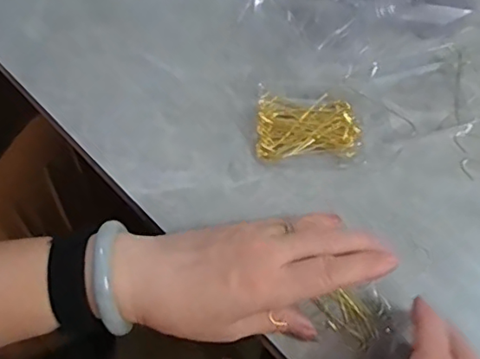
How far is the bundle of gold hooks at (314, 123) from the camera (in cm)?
38.6
